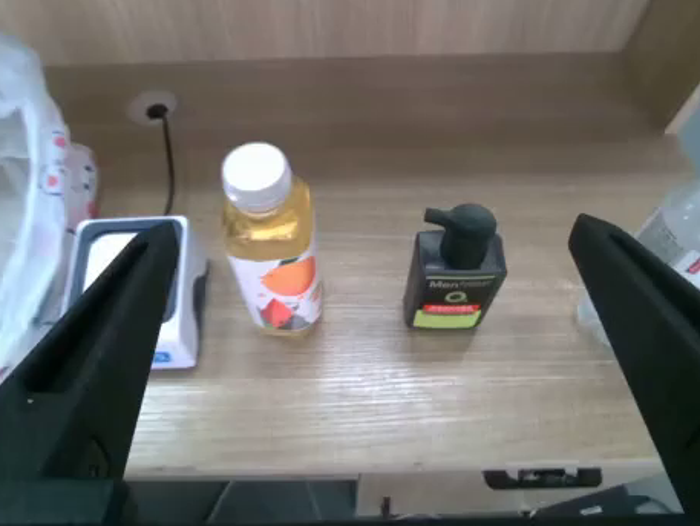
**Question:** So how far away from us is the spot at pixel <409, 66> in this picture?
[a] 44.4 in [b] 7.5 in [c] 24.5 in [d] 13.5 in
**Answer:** c

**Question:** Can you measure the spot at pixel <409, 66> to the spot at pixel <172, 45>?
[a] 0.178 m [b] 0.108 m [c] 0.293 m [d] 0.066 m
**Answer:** c

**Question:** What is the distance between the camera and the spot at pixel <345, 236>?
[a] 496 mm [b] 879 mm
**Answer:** a

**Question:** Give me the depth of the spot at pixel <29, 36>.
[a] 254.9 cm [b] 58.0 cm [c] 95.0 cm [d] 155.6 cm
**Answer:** b

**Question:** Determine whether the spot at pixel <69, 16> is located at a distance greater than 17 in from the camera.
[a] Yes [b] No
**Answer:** a

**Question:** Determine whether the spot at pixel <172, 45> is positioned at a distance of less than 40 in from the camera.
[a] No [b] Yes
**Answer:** b

